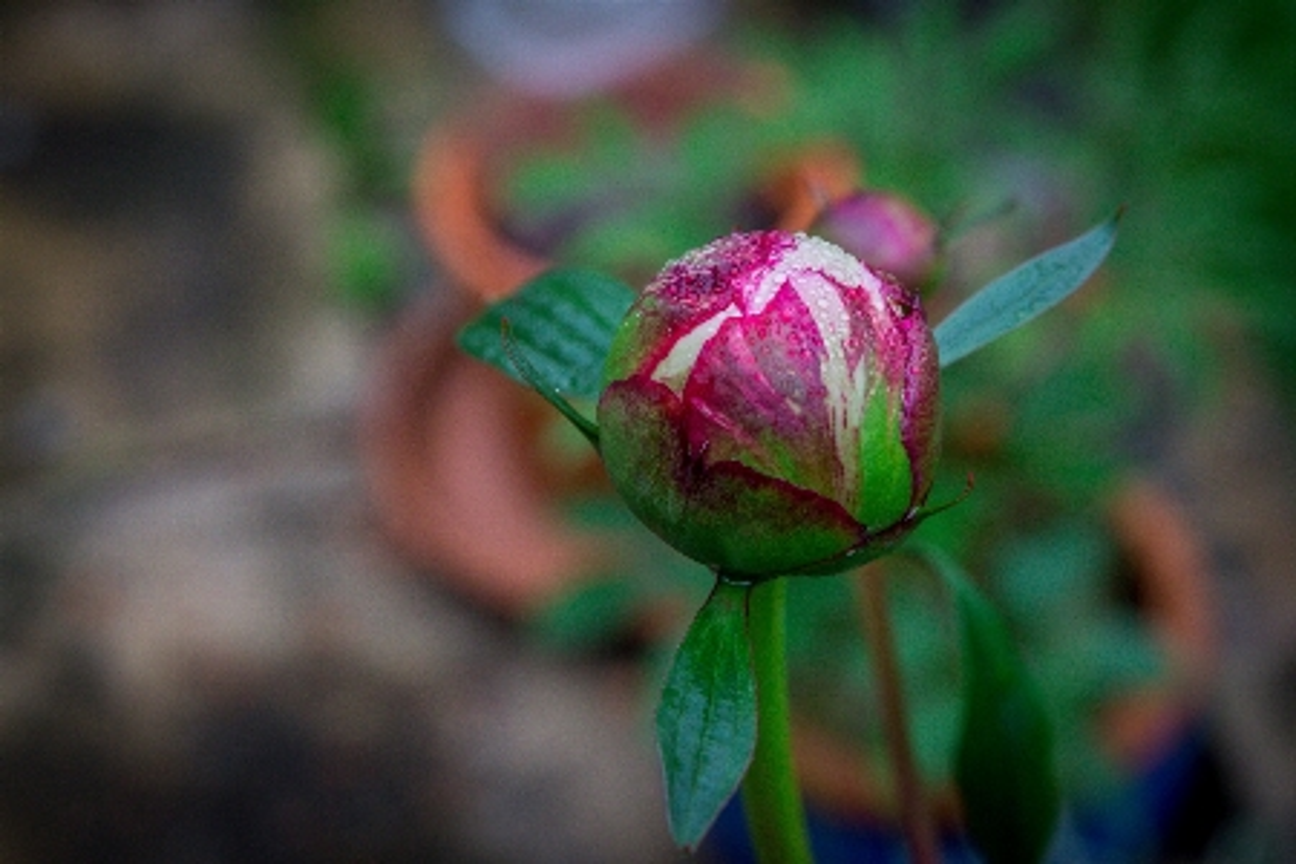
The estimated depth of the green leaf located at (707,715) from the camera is 26.2 centimetres.
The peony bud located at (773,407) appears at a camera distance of 25.3 centimetres.
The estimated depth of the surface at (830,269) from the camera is 26.1 centimetres.
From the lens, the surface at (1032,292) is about 28.7 centimetres away.
